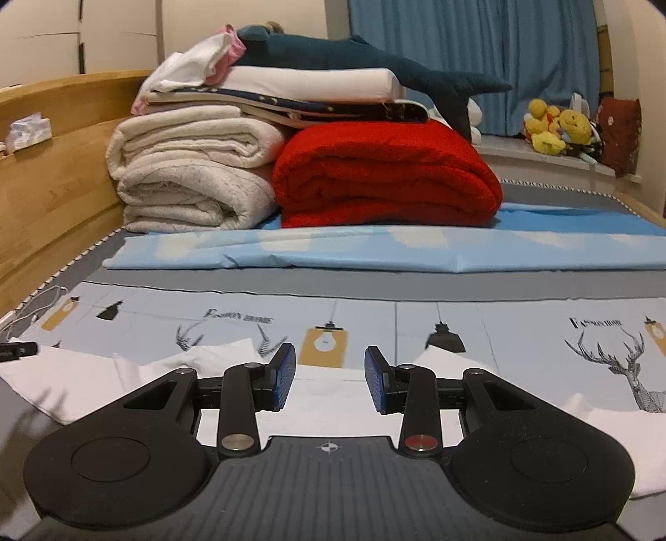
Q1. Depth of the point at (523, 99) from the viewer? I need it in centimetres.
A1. 138

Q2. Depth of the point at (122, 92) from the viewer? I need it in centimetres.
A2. 82

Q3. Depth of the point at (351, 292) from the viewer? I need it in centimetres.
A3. 53

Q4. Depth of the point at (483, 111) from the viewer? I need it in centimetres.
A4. 147

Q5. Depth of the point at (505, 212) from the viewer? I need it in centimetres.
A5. 79

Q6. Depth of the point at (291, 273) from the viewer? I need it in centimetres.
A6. 60

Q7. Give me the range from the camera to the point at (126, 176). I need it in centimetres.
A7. 78

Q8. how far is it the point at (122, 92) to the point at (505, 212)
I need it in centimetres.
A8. 140

